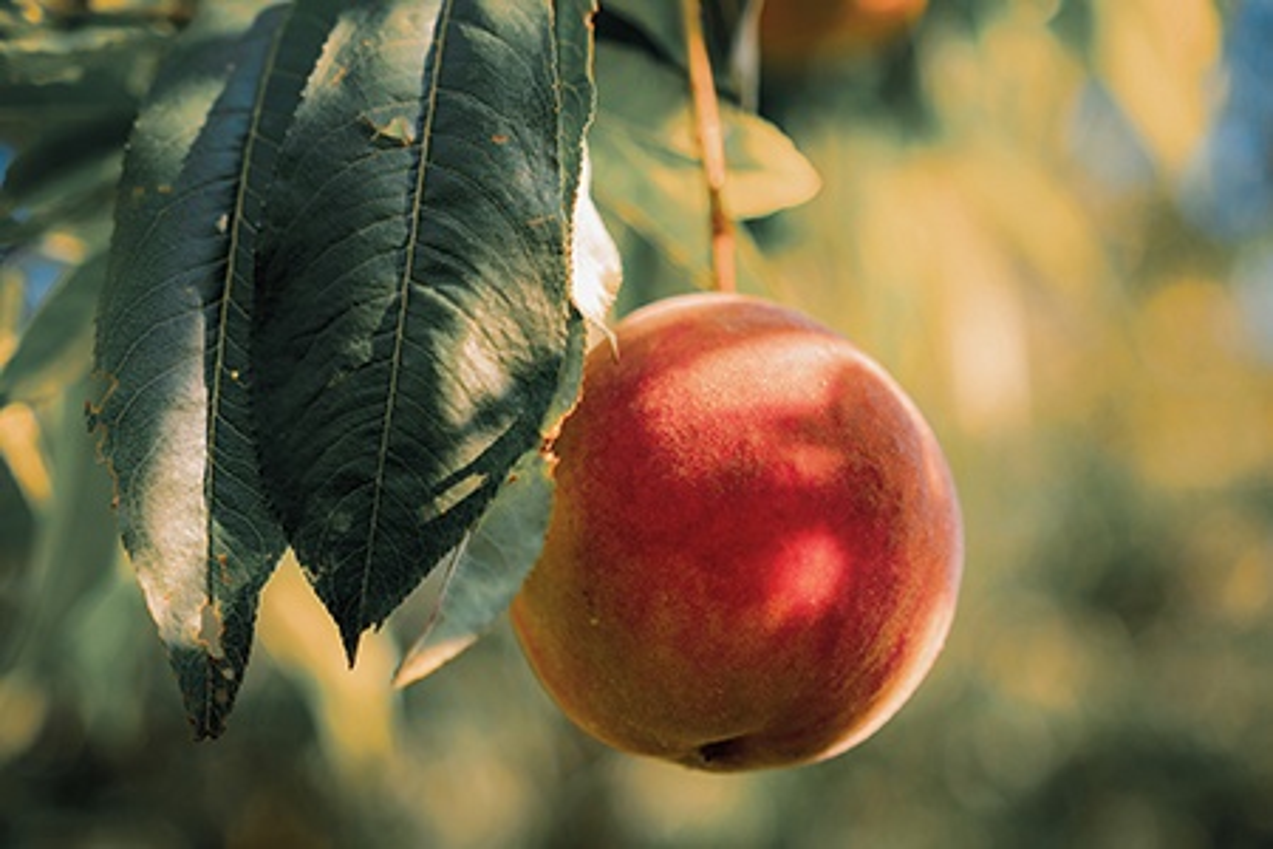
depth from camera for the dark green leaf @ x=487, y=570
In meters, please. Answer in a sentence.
In this image, the depth of the dark green leaf @ x=487, y=570 is roughly 0.370 meters.
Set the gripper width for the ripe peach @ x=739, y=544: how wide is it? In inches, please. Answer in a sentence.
The ripe peach @ x=739, y=544 has a width of 2.8 inches.
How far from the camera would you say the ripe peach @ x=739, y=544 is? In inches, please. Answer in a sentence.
In this image, the depth of the ripe peach @ x=739, y=544 is roughly 15.6 inches.
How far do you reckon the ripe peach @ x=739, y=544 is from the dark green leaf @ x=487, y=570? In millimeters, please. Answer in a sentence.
The direct distance between the ripe peach @ x=739, y=544 and the dark green leaf @ x=487, y=570 works out to 45 millimeters.
